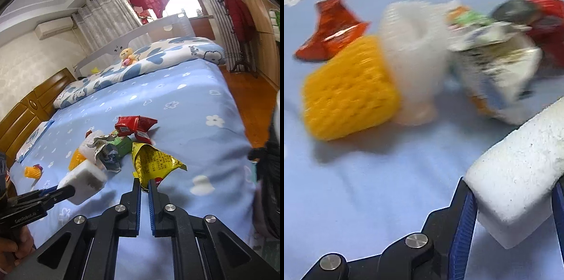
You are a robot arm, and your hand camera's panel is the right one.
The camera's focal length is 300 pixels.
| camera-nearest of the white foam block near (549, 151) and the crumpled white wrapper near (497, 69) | the white foam block |
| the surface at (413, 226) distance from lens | 180 mm |
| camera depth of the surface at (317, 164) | 211 mm |
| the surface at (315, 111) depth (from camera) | 195 mm |
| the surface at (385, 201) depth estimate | 192 mm |
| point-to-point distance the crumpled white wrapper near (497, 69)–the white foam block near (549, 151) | 82 mm |
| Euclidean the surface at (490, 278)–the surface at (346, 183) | 112 mm |
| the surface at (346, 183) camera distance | 202 mm |
